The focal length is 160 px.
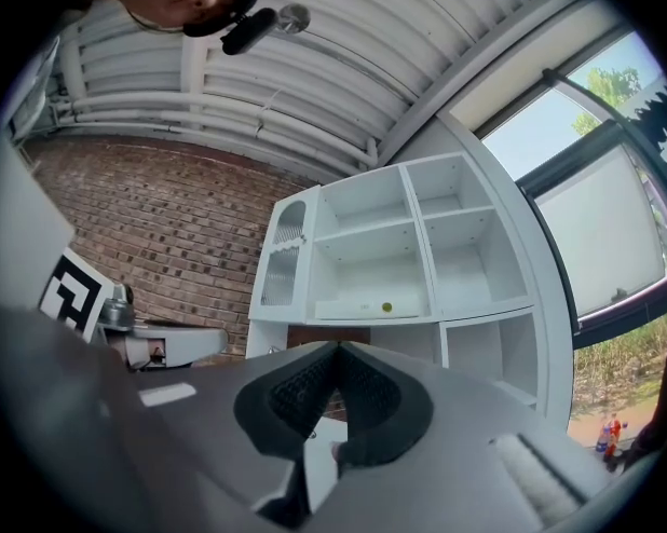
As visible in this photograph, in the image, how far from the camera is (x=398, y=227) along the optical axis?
20.08 inches

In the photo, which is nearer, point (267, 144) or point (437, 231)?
point (437, 231)

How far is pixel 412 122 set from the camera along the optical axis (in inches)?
36.27

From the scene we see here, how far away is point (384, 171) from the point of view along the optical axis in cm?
61.9

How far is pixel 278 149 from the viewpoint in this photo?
3.665 ft

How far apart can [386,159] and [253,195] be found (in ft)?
3.898

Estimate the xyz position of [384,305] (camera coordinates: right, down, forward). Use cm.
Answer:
(13.9, 10.8, 42.5)

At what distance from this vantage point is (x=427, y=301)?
39.4 cm

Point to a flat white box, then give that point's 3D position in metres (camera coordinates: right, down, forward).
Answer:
(365, 309), at (0.090, 0.121, 0.447)

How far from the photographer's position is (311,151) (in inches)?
42.81

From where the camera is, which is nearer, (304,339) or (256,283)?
(256,283)

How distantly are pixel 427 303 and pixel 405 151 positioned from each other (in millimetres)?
1365

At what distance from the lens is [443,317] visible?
1.146 ft

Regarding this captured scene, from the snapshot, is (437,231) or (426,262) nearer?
(426,262)

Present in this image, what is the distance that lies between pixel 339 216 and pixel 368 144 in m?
0.957

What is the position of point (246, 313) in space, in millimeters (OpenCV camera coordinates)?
(-481, 260, 828)

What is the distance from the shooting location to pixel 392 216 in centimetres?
78.3

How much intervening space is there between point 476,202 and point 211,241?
4.415 ft
